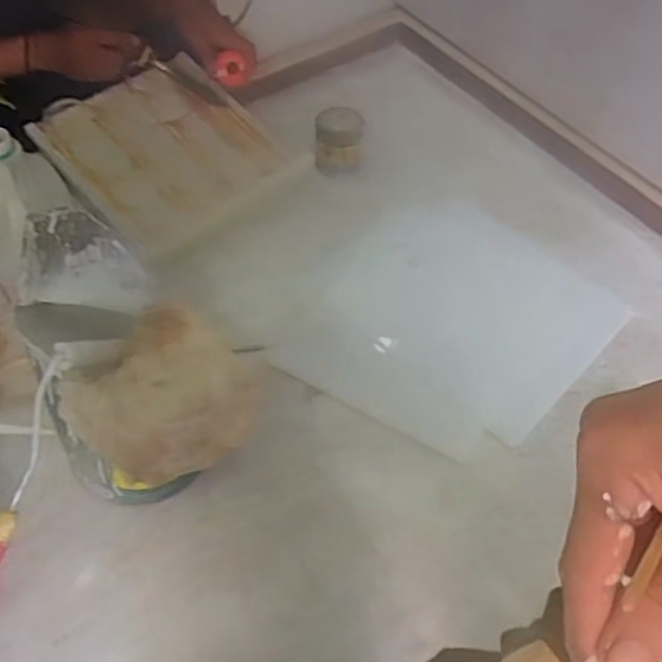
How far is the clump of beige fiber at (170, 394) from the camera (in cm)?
63.3
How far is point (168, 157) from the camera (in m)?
0.994
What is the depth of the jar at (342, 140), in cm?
103.8
